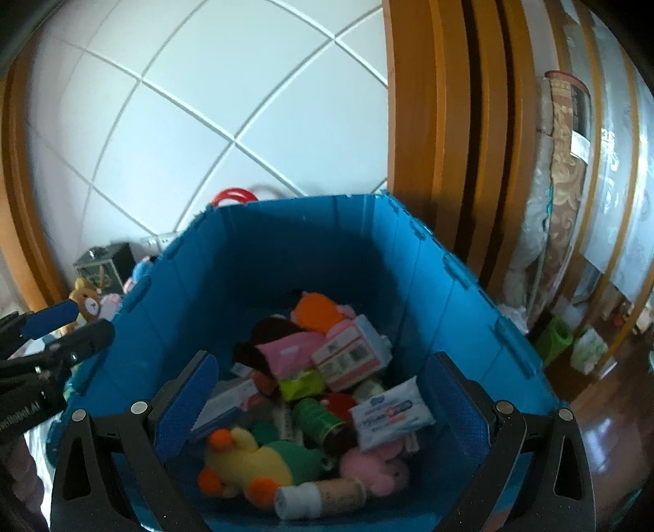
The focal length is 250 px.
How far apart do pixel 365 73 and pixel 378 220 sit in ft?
1.350

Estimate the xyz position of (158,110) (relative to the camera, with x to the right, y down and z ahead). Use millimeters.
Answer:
(-494, -492, 510)

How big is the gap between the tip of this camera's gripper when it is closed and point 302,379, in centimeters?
28.8

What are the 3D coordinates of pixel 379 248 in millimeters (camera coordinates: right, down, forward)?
(119, -55, 524)

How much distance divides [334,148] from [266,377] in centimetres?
57.9

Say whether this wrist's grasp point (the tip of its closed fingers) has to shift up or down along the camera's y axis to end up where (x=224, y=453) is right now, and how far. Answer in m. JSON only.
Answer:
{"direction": "down", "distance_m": 0.175}

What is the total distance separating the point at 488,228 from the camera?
693mm

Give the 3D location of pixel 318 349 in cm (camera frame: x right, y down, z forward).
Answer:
(-0.8, 12.7, 41.7)

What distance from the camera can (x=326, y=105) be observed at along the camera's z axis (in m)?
0.564

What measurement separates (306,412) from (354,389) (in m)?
0.086

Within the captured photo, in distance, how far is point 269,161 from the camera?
2.179ft

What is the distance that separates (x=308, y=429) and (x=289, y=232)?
0.402m

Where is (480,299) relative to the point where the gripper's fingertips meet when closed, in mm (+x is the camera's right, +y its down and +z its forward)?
(155, -12, 86)

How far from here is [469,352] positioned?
225 millimetres

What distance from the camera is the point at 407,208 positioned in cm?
67.1

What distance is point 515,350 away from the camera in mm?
158

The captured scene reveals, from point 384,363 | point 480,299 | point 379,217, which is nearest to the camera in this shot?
point 480,299

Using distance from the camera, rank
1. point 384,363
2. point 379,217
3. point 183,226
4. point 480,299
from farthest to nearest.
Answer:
point 183,226
point 379,217
point 384,363
point 480,299

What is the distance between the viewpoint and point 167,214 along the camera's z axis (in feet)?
2.286

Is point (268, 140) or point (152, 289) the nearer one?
point (152, 289)

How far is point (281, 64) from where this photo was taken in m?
0.509

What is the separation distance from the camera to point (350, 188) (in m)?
0.679

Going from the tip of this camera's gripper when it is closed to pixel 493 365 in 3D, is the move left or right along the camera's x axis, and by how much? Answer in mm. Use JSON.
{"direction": "right", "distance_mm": 156}

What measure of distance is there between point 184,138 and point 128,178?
9.70 inches

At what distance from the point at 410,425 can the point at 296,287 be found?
1.407 feet

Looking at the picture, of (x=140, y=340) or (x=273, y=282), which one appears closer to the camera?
(x=140, y=340)

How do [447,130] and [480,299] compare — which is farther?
[447,130]
